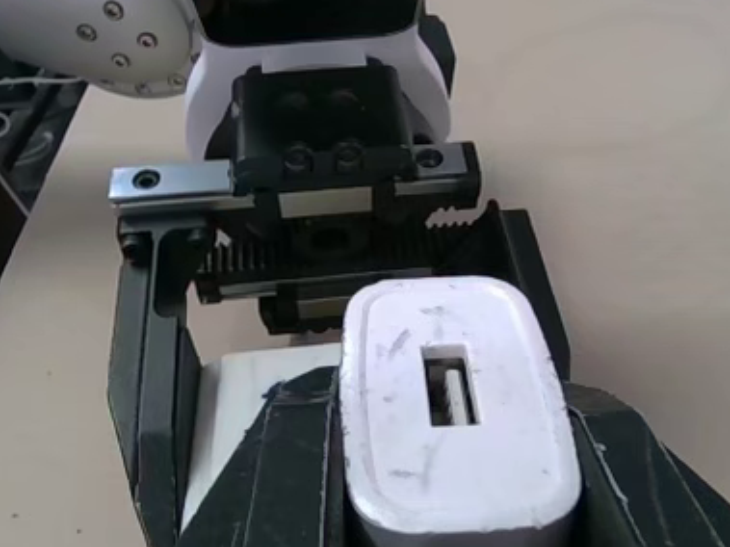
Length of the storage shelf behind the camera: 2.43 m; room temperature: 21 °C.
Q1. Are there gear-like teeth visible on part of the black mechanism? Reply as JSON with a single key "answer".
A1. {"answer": "yes"}

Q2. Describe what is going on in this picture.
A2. A white, rounded block with a rectangular slot in its top sits between dark gripper fingers in the foreground. Behind it is another black gripper mechanism with a metal rail and toothed racks, attached to a white robot arm. They are over a pale, flat surface.

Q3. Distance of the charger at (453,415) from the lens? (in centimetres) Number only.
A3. 7.7

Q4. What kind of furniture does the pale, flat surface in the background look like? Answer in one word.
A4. Table

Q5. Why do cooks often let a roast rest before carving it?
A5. Resting helps the meat hold on to its juices when it is cut.

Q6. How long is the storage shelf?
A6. 2.43 m

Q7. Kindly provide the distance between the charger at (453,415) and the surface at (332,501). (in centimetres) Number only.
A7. 1.7

